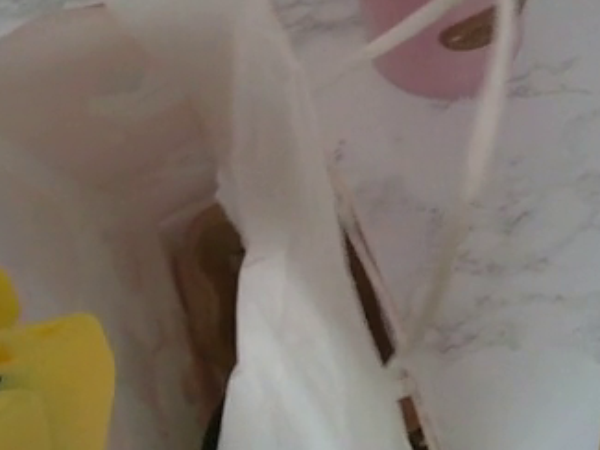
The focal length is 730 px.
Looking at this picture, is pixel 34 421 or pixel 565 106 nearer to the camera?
pixel 34 421

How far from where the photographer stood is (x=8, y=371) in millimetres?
117

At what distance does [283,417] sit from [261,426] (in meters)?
0.013

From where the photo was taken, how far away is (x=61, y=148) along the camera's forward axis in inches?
12.00

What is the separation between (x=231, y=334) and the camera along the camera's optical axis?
42.6 cm

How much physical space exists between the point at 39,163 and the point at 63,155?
1.0 centimetres

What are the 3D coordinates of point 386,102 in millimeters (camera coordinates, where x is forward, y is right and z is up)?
(479, 58, 82)

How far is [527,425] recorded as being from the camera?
417 millimetres

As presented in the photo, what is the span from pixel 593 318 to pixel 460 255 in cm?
8.3

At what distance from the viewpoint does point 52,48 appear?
24.0 cm

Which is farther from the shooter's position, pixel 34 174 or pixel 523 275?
pixel 523 275

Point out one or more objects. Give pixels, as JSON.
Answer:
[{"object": "white cord handle", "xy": [490, 93]}]

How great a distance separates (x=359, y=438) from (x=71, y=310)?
0.128 meters

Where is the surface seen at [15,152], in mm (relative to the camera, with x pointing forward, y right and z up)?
(289, -113, 29)

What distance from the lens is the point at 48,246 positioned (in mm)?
291

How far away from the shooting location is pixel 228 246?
0.451m

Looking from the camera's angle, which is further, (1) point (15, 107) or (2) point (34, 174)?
(2) point (34, 174)

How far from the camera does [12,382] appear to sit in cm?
11.2
